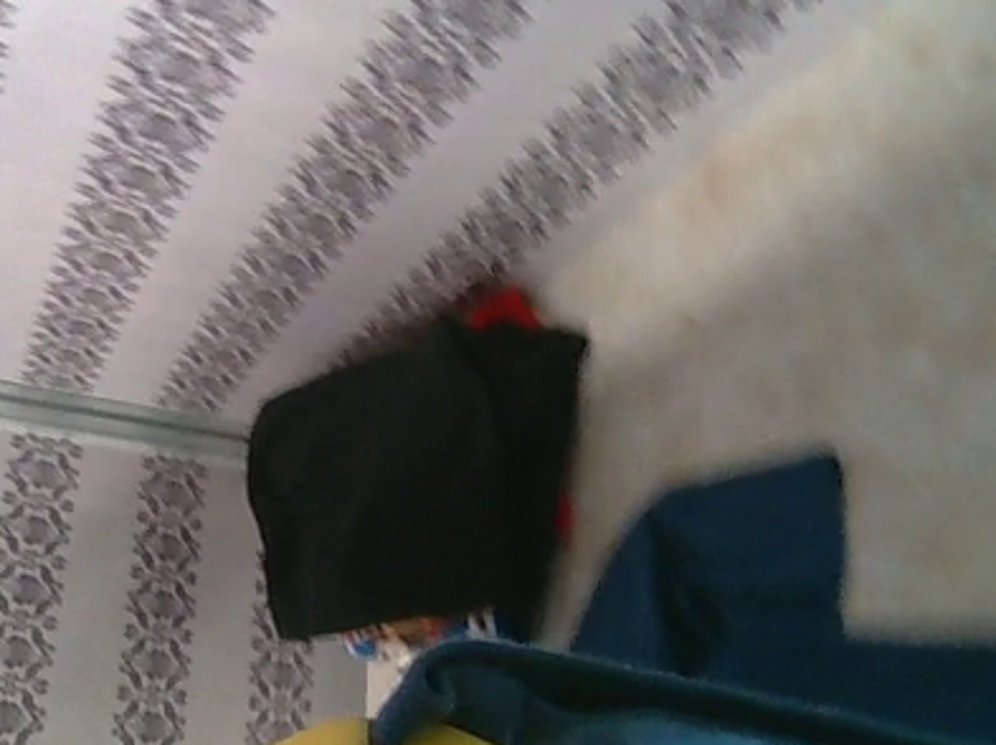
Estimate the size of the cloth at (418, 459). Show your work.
Actual span ≈ 20.9 cm
Edges: (418, 333), (418, 617)
Span in pixels = 617 - 333 = 284 px
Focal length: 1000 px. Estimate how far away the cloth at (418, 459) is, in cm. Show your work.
Distance = focal length * actual span / span in pixels = 1000 * 20.9 / 284 = 73.6 cm
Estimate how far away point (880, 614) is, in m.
0.478
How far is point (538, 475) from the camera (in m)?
0.723
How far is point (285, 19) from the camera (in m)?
0.569
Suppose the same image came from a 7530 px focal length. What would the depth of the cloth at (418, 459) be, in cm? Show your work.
Distance = focal length * actual span / span in pixels = 7530 * 20.9 / 284 = 554.1 cm
